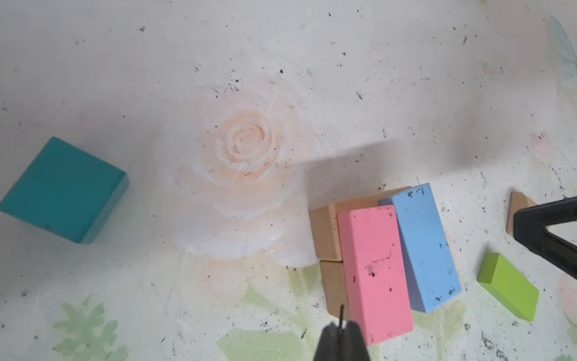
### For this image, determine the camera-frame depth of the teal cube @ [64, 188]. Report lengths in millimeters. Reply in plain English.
In this image, the depth of the teal cube @ [64, 188] is roughly 151 mm.

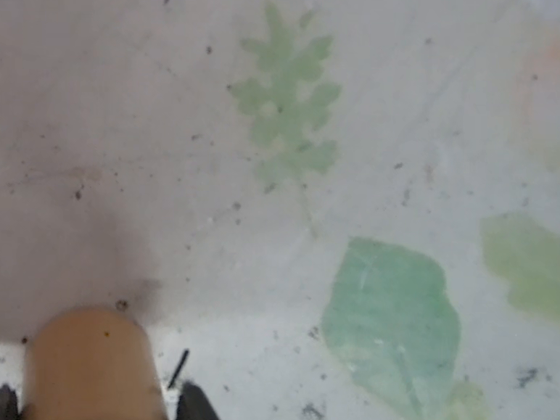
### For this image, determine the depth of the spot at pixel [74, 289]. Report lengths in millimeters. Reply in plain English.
In this image, the depth of the spot at pixel [74, 289] is roughly 101 mm.

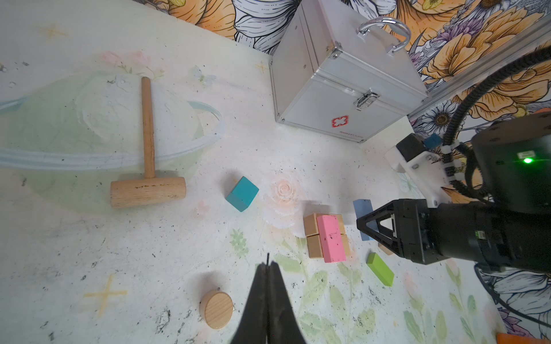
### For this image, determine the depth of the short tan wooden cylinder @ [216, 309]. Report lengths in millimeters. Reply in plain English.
In this image, the depth of the short tan wooden cylinder @ [216, 309] is roughly 197 mm.

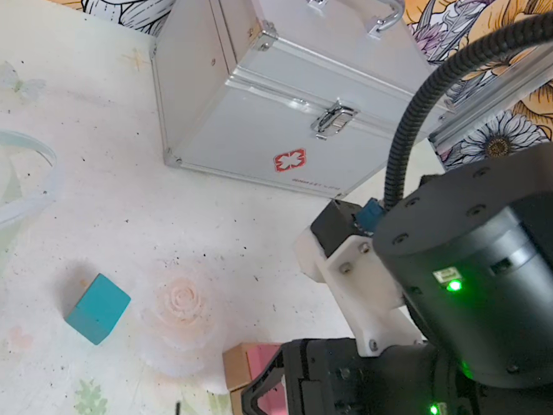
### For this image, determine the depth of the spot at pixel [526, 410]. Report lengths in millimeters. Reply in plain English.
In this image, the depth of the spot at pixel [526, 410] is roughly 183 mm.

